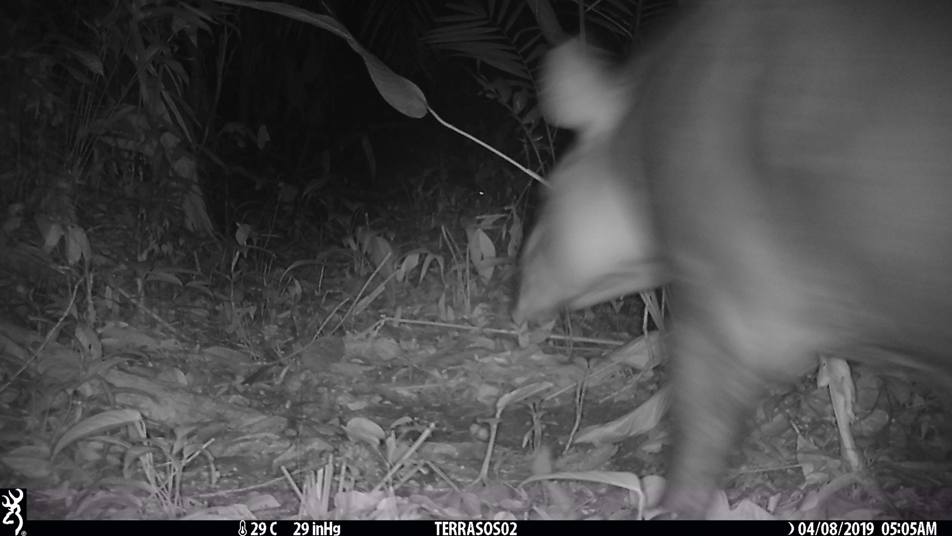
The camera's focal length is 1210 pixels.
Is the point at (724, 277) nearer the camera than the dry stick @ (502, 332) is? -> Yes.
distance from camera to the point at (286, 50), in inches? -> 133.1 inches.
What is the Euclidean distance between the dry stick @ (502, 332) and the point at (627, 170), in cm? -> 102.7 centimetres.
